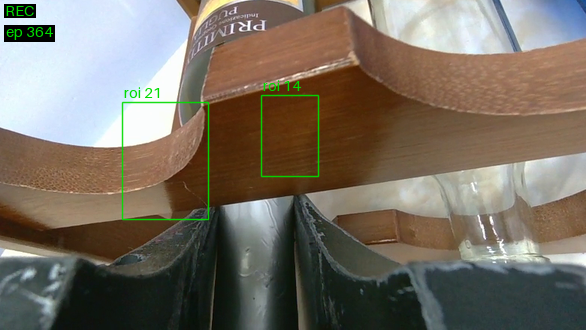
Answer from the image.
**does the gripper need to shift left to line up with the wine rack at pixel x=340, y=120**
No.

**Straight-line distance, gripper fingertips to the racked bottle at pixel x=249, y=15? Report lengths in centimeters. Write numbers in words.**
Eight centimetres.

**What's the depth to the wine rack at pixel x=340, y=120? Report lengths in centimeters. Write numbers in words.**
Six centimetres.

